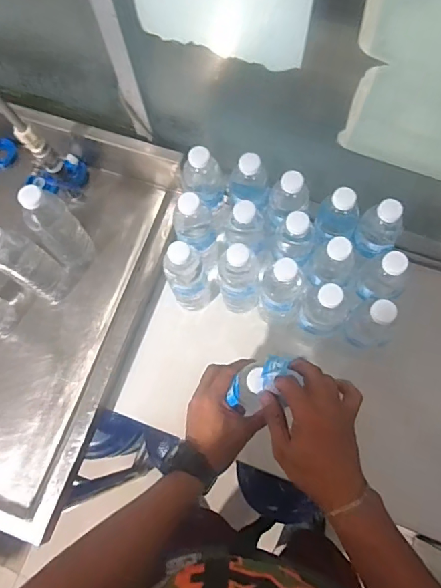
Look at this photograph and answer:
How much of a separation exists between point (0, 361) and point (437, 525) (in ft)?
2.437

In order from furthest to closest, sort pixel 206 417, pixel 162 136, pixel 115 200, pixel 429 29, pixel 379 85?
pixel 115 200, pixel 162 136, pixel 206 417, pixel 379 85, pixel 429 29

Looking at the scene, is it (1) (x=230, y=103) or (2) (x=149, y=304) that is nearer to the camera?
(1) (x=230, y=103)

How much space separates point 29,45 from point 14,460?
678mm

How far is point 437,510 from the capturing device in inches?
28.28

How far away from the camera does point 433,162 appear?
581 millimetres

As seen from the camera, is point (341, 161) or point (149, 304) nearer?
point (341, 161)

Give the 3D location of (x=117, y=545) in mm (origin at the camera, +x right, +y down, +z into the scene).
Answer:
(-111, 272, 496)

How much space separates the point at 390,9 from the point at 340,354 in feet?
1.731

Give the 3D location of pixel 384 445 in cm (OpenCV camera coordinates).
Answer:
(27.7, 25.6, 77.6)

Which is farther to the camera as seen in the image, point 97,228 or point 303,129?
point 97,228

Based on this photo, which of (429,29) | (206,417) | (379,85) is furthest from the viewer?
(206,417)

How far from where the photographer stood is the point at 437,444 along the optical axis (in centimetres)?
74.8

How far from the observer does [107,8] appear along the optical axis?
0.543 m

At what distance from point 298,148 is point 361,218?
139 mm

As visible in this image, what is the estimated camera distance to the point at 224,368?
62.0cm

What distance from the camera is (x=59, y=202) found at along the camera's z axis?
2.063 ft

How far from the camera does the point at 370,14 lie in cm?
43.8

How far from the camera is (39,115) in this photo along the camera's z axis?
0.770 metres

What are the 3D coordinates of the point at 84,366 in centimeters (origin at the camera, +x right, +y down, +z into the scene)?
(-21.8, 11.6, 73.8)

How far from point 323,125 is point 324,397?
396 millimetres

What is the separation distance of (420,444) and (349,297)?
0.291 m

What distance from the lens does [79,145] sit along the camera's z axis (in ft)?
2.703
